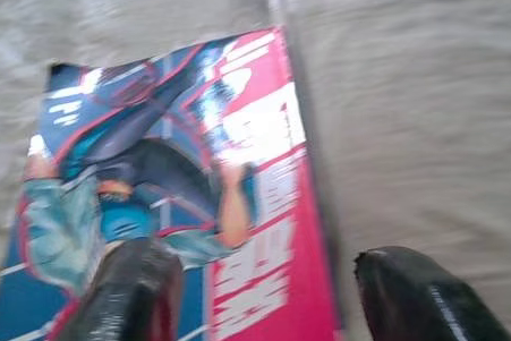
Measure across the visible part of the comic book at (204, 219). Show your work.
Real span ≈ 14.6 cm
Edge pixels: (8, 251), (316, 201)
Span in the image = √((316 - 8)² + (251 - 201)²) = 312 px
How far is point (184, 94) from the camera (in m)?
0.25
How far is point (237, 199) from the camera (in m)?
0.21
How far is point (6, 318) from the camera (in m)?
0.19
